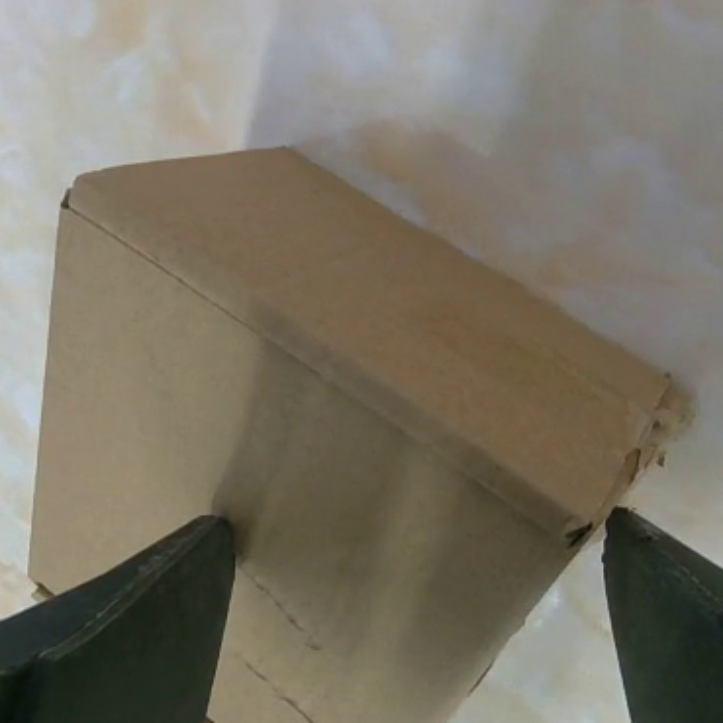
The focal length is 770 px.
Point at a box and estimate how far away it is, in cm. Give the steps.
Pixel: (279, 361)
Opposite edges: (56, 260), (520, 622)
Apparent size = √((520 - 56)² + (622 - 260)²) = 589 px
Physical size ≈ 10.3 cm
Depth = focal length × physical size / apparent size = 770 × 10.3 / 589 = 13.5 cm
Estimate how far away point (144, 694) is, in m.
0.102
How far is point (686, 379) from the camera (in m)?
0.153
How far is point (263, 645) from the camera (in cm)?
15.4
